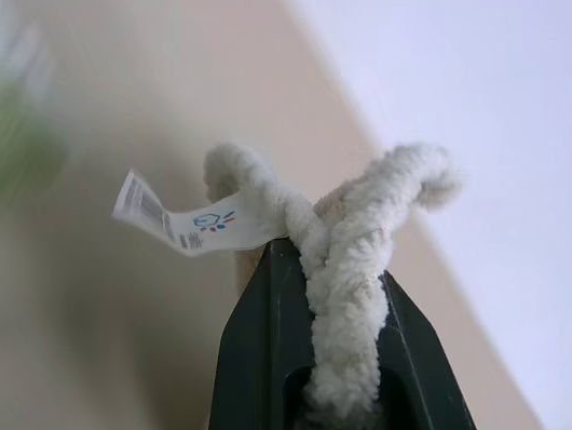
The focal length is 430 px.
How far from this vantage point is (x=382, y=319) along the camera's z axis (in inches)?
2.49

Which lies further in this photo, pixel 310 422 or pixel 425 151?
pixel 425 151

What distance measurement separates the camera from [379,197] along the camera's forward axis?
7.4cm

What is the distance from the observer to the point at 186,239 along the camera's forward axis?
0.10 meters

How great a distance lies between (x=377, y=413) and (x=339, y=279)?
19mm

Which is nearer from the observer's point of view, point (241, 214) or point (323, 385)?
point (323, 385)

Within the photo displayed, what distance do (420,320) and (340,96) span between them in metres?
0.41

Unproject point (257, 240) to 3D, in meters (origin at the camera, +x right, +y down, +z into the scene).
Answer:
(-0.006, 0.006, 0.094)

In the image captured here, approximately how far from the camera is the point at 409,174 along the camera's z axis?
0.08m

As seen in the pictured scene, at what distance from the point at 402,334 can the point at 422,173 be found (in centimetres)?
3.5

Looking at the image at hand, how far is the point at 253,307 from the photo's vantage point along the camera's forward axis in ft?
0.22

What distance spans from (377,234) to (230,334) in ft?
0.09

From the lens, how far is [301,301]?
0.217ft

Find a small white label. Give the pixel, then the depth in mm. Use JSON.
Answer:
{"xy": [187, 224], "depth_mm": 107}

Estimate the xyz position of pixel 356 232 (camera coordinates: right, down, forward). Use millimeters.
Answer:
(11, 3, 69)

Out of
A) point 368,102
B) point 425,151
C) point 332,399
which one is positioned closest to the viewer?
point 332,399

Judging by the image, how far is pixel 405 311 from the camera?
0.07m

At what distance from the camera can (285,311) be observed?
6.5 centimetres
